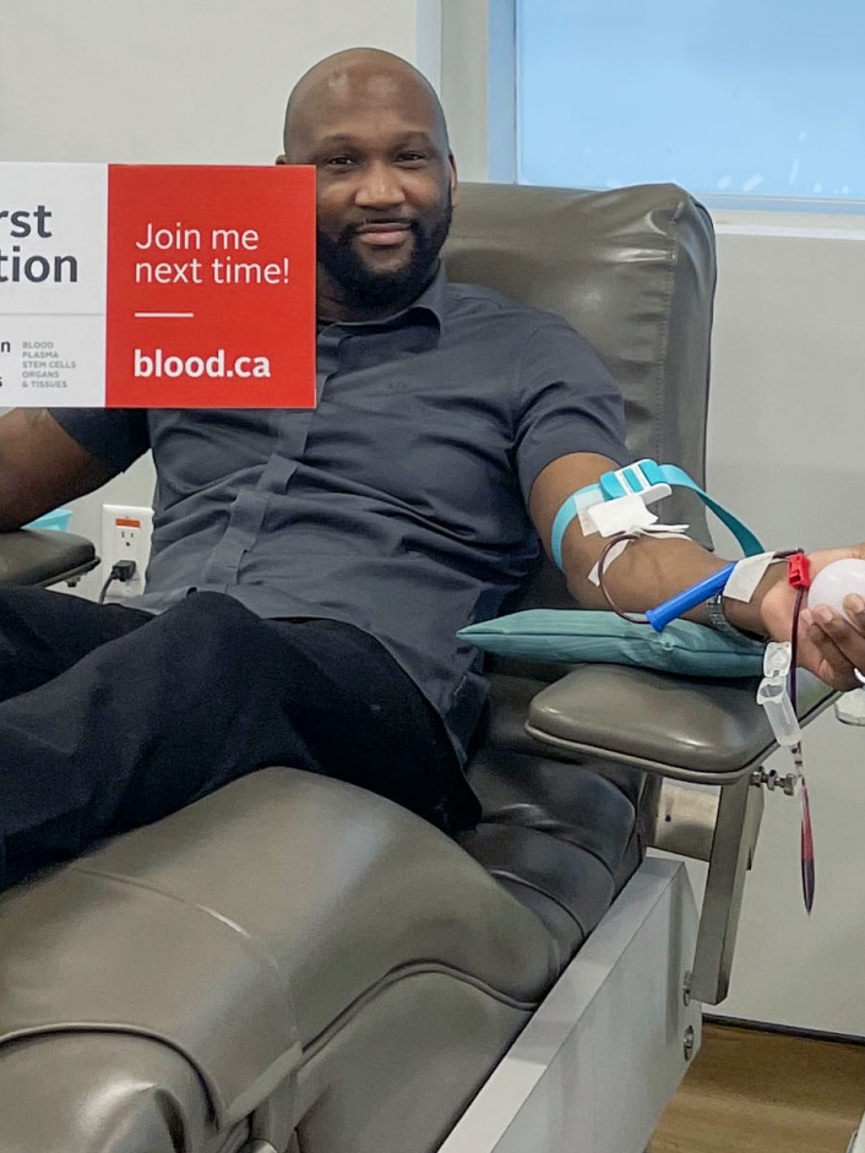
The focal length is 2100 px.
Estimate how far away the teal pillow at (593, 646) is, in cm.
160.6
